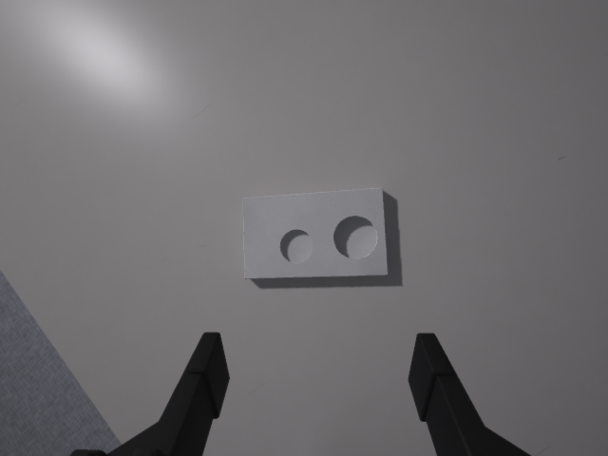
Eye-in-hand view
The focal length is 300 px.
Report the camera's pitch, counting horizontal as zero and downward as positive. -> approximately 79°
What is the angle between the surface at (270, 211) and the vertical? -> approximately 90°
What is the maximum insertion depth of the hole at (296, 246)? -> approximately 0.004 m
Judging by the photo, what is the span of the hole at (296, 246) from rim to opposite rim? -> approximately 0.023 m
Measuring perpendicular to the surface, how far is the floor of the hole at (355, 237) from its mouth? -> approximately 0.007 m
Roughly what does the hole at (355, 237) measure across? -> approximately 0.028 m
